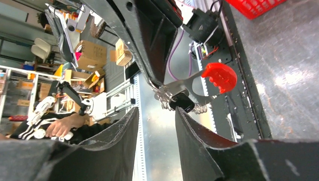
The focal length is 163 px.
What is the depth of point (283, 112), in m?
0.391
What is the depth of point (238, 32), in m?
0.504
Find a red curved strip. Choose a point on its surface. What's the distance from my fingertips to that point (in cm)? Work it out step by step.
Where the fingertips would meet: pixel (156, 110), depth: about 14.9 cm
Red curved strip: pixel (220, 76), depth: about 16.2 cm
Ahead = object depth - fingertip depth = 16.2 - 14.9 = 1.3 cm
Right of the fingertips: about 6.4 cm
Down from the fingertips: about -3.3 cm
Distance = sqrt(ahead^2 + right^2 + down^2) = sqrt(1.3^2 + 6.4^2 + (-3.3)^2) = 7.3 cm
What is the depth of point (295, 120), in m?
0.371
